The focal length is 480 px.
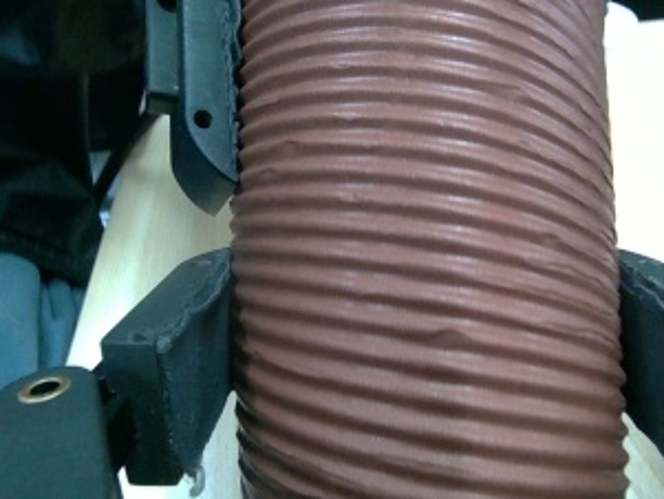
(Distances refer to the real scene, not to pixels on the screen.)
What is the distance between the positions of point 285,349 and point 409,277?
0.022 meters

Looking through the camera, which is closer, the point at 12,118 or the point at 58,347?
the point at 58,347

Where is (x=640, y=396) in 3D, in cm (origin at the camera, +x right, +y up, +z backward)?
(5.2, -2.5, -7.6)

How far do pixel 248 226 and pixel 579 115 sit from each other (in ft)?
0.188

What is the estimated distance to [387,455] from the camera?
6.1 cm

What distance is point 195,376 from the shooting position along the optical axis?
74 millimetres

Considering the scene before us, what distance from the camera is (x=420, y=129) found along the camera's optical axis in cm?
6.8

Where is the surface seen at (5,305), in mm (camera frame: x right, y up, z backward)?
(-162, -28, -254)

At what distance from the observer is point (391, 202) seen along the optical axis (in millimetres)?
66

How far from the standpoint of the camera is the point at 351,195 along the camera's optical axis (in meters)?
0.068

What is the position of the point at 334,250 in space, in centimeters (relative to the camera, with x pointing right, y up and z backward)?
(0.0, 0.0, -6.9)

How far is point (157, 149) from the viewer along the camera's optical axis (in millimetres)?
368

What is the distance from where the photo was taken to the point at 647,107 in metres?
0.358

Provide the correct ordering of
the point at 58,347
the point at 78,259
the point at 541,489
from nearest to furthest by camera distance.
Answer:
1. the point at 541,489
2. the point at 58,347
3. the point at 78,259

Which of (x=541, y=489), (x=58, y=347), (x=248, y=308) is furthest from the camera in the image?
(x=58, y=347)

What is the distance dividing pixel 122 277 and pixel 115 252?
2.2 cm

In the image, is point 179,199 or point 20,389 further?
point 179,199

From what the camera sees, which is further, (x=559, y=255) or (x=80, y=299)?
(x=80, y=299)

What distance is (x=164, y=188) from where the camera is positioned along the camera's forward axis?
33.4 centimetres

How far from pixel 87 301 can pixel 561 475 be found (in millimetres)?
265

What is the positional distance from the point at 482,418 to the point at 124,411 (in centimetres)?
4.8

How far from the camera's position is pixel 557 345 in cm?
6.4
